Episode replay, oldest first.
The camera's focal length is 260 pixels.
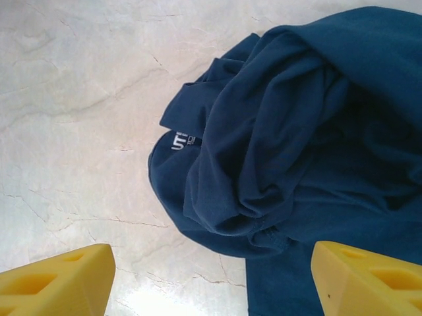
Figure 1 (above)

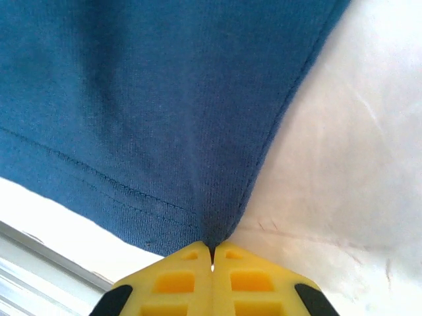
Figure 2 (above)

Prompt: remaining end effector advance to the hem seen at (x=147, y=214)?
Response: 0.8 centimeters

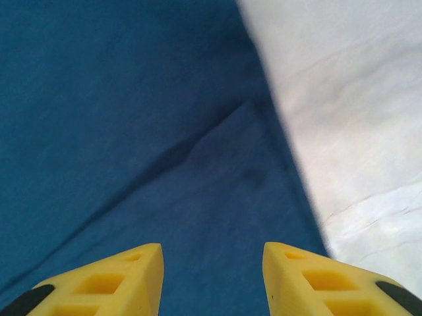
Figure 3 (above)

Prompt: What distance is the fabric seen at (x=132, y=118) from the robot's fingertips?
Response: 8.4 centimeters

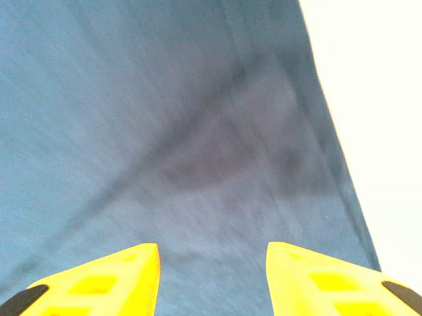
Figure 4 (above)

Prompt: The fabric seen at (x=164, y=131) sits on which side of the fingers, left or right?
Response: left

